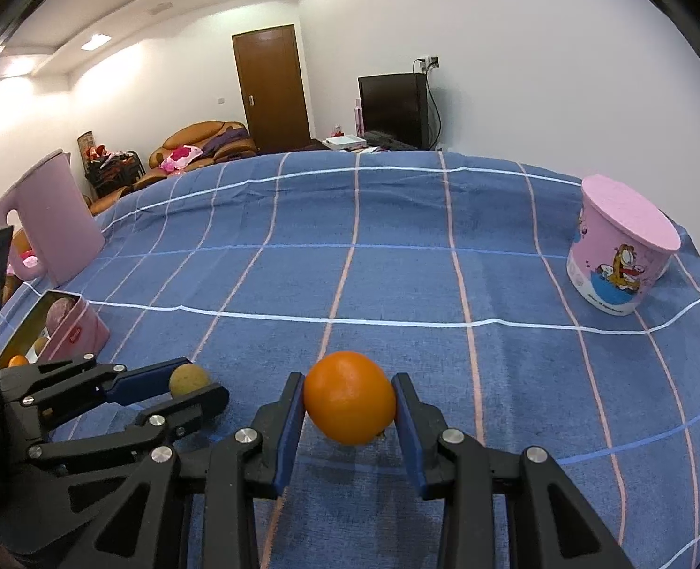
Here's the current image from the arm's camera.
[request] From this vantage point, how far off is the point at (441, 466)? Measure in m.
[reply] 0.063 m.
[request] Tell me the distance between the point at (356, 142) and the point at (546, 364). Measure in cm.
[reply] 205.5 cm.
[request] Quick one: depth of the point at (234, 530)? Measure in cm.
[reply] 3.8 cm.
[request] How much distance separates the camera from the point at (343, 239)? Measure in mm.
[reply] 266 mm.
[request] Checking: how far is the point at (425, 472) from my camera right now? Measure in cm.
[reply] 6.2 cm.
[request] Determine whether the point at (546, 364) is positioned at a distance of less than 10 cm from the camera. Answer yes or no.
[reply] No.
